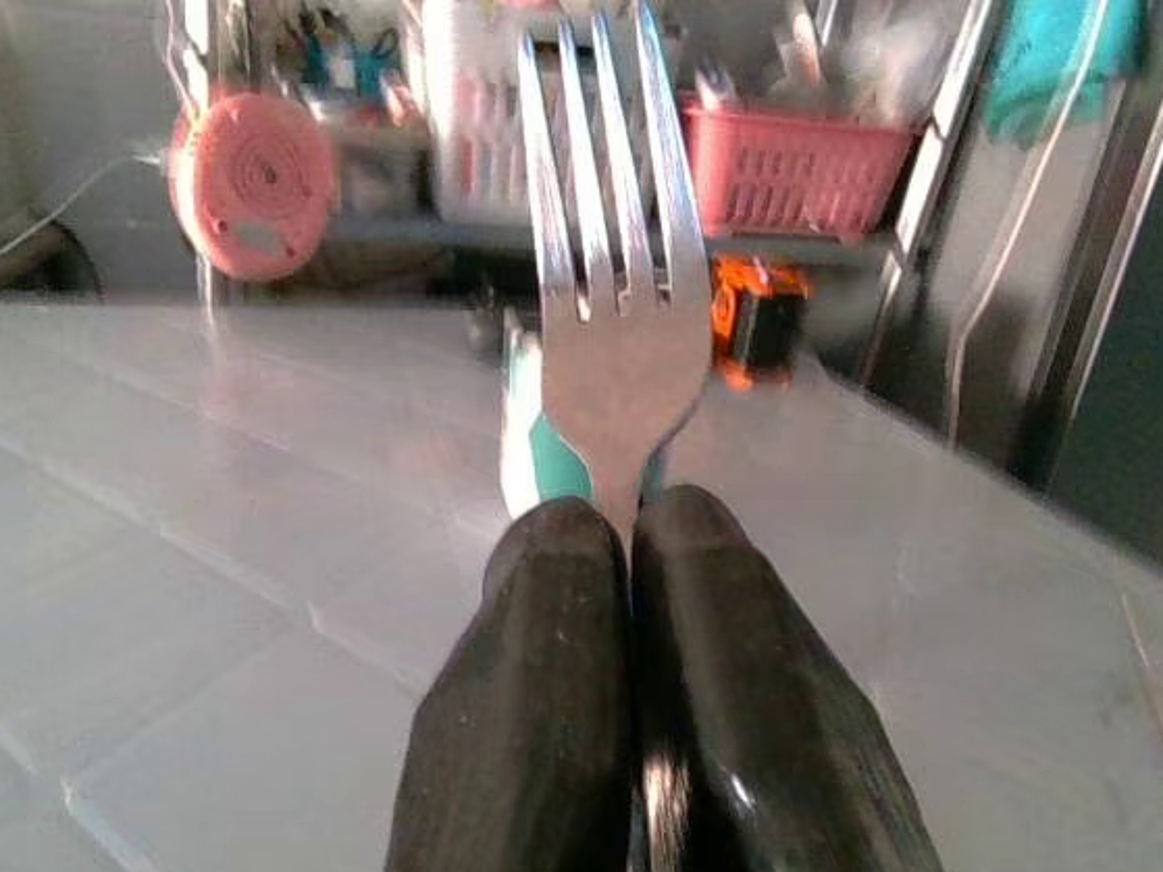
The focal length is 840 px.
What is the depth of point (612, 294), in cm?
11.7
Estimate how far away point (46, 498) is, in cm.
41.4
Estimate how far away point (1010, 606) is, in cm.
40.4
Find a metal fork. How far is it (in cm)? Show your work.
Location: (627, 344)
Edges: (540, 283), (706, 271)
Apparent size = sqrt((706 - 540)**2 + (283 - 271)**2) = 166 px
Real size ~ 2.3 cm
Depth = focal length * real size / apparent size = 840 * 2.3 / 166 = 11.6 cm
